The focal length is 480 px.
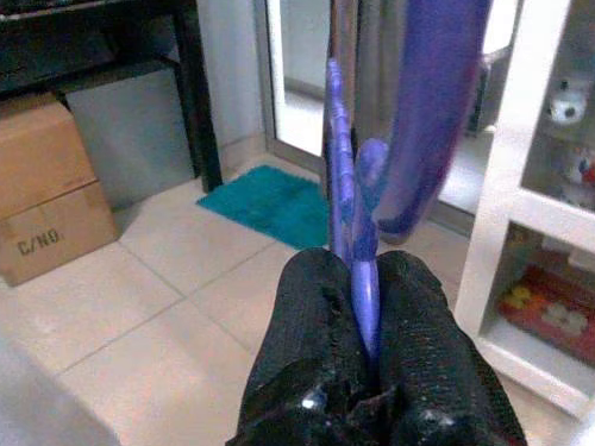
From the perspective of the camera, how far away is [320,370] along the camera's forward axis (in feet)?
0.200

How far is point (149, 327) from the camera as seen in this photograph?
118.2 cm

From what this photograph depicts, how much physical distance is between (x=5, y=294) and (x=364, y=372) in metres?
1.489

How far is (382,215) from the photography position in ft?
0.213

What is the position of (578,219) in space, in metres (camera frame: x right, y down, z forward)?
(0.447, -0.006, 0.738)

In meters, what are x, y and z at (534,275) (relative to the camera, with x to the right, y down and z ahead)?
(0.530, 0.117, 1.040)

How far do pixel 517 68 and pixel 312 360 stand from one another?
74.7 cm

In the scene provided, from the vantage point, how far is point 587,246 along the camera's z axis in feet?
2.443

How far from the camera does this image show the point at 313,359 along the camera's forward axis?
0.063 meters

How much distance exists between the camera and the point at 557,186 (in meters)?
0.777

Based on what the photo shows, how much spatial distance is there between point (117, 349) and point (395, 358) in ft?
3.895

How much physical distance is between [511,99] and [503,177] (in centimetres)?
13.5

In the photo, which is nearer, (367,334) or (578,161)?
(367,334)

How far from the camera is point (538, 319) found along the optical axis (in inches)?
39.08

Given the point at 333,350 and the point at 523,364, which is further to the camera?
the point at 523,364

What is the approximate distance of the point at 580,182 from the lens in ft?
2.469

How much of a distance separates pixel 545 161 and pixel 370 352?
80.9 cm

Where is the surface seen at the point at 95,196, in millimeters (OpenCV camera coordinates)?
(-562, -72, 1375)

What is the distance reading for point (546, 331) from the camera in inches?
38.54

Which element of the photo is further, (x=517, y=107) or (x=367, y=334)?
(x=517, y=107)
